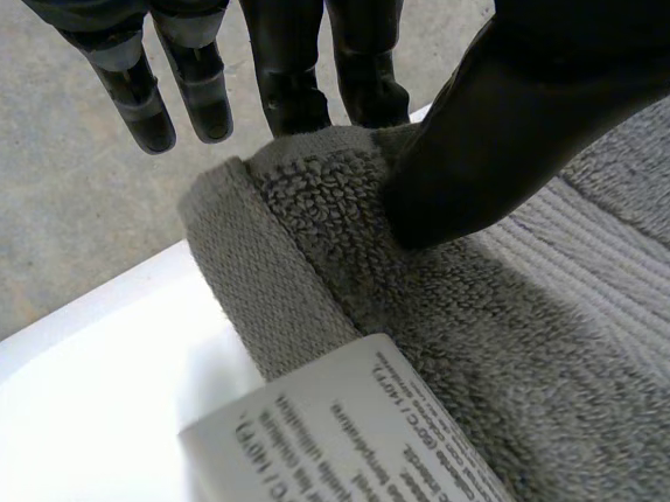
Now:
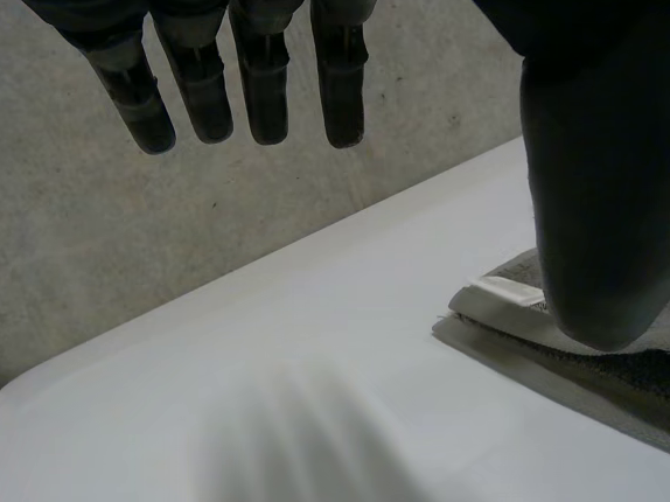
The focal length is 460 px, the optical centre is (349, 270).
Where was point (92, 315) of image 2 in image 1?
[68, 273]
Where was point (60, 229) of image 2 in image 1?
[9, 161]
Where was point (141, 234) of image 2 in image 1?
[120, 164]
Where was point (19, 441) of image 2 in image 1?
out of view
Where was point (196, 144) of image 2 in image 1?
hidden
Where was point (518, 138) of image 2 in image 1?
hidden
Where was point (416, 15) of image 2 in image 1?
out of view
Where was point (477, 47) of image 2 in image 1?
out of view
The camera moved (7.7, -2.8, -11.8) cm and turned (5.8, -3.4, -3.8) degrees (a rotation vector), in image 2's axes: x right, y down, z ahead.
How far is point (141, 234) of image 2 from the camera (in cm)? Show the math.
Same point in image 1: (120, 164)
Lens distortion: small
Corrected for the turn = (120, 164) rotated by (-5.8, 3.4, 3.8) degrees = (163, 201)
Shift in y = 201 - 234 = -33 px
Pixels from centre = 201 - 270 = -69 px
Depth = (focal length * move down - pixels from centre * move ahead) / shift = (460 * (-2.8) - (-69) * (-11.8)) / (-33) = (-1288 - 814.2) / (-33) = -2102.2 / (-33) = 63.7 cm
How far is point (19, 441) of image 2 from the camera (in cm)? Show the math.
Same point in image 1: out of view, so can't triangulate
Estimated depth: about 41.7 cm
